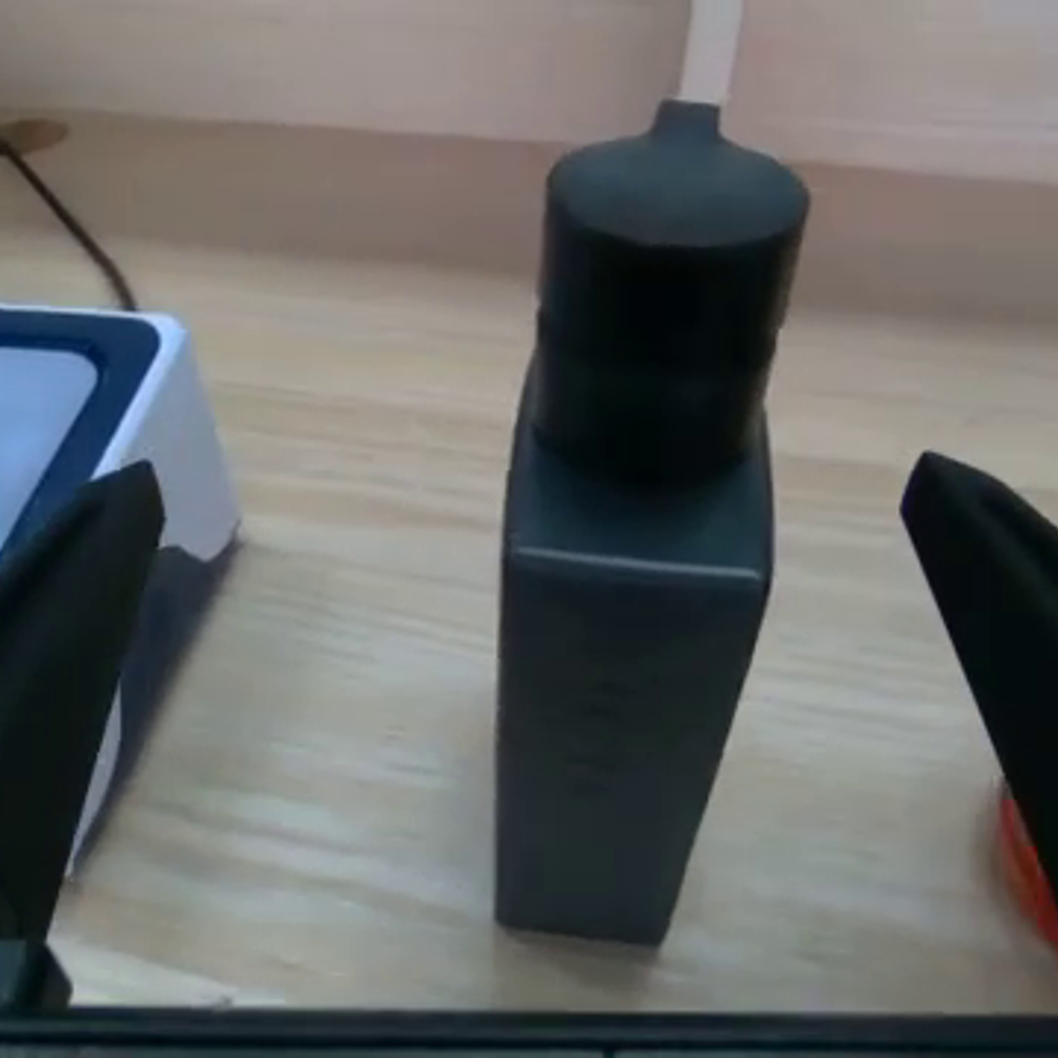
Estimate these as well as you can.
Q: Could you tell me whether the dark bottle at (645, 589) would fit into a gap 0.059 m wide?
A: yep
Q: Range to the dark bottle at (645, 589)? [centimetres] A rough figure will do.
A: approximately 12 cm
